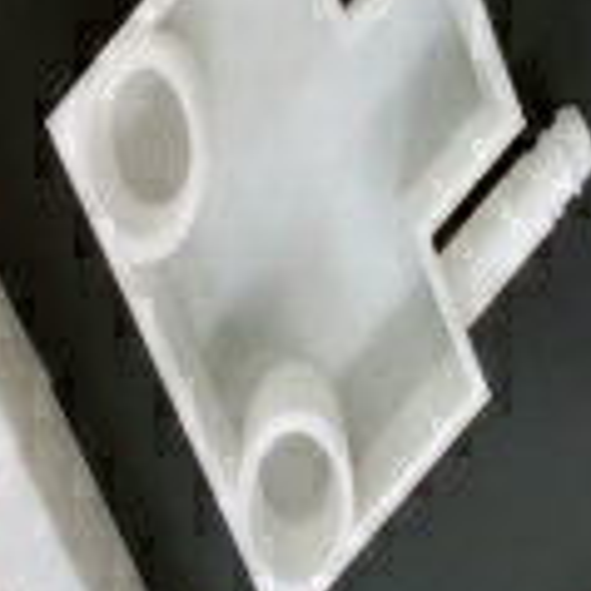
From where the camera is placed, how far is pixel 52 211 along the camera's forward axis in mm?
236

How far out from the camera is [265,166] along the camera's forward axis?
230mm

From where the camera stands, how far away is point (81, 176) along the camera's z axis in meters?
0.204

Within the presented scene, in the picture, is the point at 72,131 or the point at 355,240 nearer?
the point at 72,131

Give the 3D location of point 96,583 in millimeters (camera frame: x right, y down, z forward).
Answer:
(-56, 46, 229)

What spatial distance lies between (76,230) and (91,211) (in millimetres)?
35

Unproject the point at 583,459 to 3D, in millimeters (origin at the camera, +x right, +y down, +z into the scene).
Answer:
(92, 30, 245)

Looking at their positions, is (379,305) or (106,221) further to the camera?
(379,305)

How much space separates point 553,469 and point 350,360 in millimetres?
70

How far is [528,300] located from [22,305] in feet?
0.501

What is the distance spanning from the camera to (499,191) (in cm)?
21.8

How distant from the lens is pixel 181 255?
9.21 inches

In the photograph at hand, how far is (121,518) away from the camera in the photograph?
0.816ft

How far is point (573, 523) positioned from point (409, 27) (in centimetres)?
10.5

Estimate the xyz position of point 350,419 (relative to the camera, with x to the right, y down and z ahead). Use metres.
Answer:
(0.017, 0.021, 0.239)

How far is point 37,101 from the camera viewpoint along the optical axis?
0.760 feet

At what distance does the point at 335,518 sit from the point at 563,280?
8.3 cm

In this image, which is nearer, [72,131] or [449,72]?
[72,131]

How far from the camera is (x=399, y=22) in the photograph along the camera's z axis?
0.224m

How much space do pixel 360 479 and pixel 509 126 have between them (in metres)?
0.073

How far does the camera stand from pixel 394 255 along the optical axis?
0.233 metres
